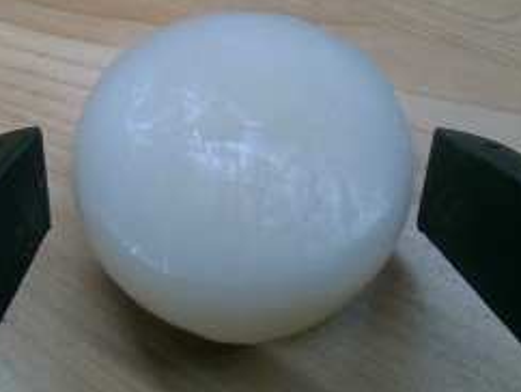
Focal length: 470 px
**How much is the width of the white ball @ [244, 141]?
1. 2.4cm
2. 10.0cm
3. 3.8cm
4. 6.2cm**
4. 6.2cm

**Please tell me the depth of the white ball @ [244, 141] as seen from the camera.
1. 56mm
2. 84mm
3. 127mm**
2. 84mm

